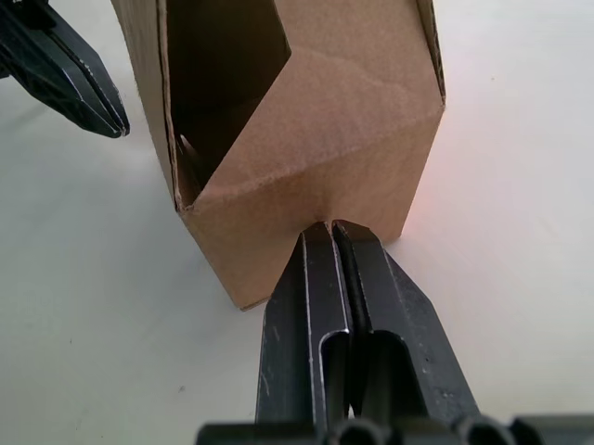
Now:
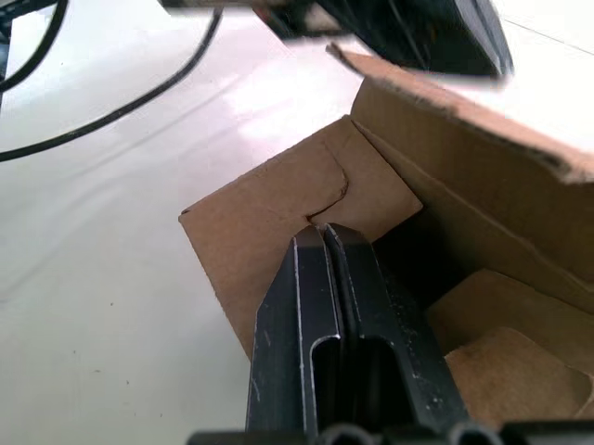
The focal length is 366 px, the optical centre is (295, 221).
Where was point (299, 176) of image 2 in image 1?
moved
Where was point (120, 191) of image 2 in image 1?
out of view
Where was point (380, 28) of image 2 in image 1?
moved
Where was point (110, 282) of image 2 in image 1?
out of view
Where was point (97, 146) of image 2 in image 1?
out of view
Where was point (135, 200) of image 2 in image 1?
out of view
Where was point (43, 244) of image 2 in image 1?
out of view
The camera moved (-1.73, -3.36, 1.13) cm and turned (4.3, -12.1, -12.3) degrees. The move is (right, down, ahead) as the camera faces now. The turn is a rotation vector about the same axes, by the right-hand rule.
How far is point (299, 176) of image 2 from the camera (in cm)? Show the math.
Same point in image 1: it moved, so can't triangulate
Depth ≈ 11.6 cm
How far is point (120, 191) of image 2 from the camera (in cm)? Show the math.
Same point in image 1: out of view, so can't triangulate
Depth ≈ 22.3 cm
